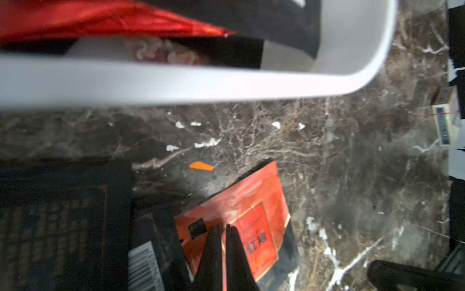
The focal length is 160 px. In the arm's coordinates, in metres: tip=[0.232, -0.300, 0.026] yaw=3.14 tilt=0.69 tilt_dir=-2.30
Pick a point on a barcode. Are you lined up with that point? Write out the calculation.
Barcode: pixel (144, 276)
Where the gripper would land, going straight down: (222, 227)
Offset right in the picture ≈ -0.043 m
Offset up in the picture ≈ -0.010 m
Picture right, in the arm's axes = (cos(yaw), sin(yaw)) = (cos(3.14), sin(3.14)) = (-1.000, 0.002)
Picture up, in the arm's axes = (-sin(yaw), cos(yaw)) = (-0.002, -1.000)
Move = offset right × picture right + offset up × picture up = -0.043 × (-1.000, 0.002) + (-0.010) × (-0.002, -1.000) = (0.043, 0.010) m
Target = tip + move = (0.232, -0.300) + (0.043, 0.010) = (0.275, -0.290) m
Length of the move = √(0.043² + 0.010²) = 0.044 m
Lined up (within 0.02 m)? 0.044 ≥ 0.02, so no
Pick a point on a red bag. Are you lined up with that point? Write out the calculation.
Red bag: pixel (92, 19)
Where the gripper would land, going straight down: (222, 227)
Offset right in the picture ≈ -0.059 m
Offset up in the picture ≈ 0.088 m
Picture right, in the arm's axes = (cos(yaw), sin(yaw)) = (cos(3.14), sin(3.14)) = (-1.000, 0.002)
Picture up, in the arm's axes = (-sin(yaw), cos(yaw)) = (-0.002, -1.000)
Move = offset right × picture right + offset up × picture up = -0.059 × (-1.000, 0.002) + 0.088 × (-0.002, -1.000) = (0.059, -0.088) m
Target = tip + move = (0.232, -0.300) + (0.059, -0.088) = (0.291, -0.388) m
Length of the move = √(0.059² + (-0.088)²) = 0.106 m
Lined up (within 0.02 m)? 0.106 ≥ 0.02, so no
